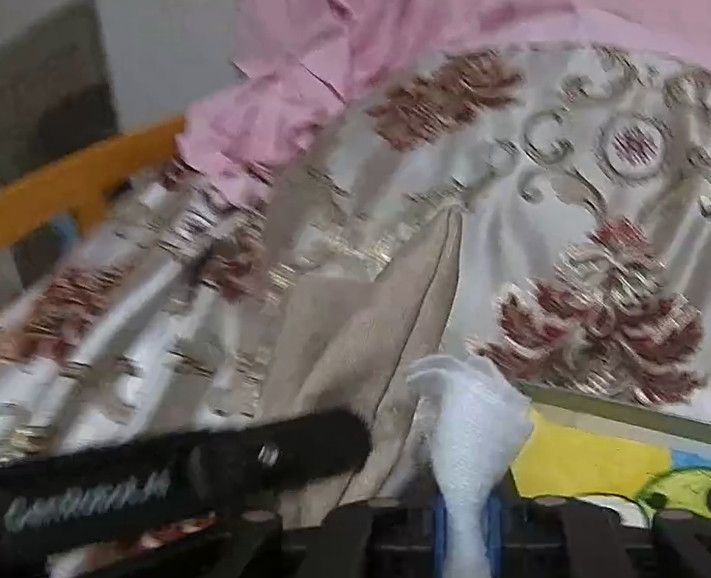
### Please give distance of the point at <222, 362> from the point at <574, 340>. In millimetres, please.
272

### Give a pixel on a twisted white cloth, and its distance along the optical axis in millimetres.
<470, 459>, 115 mm

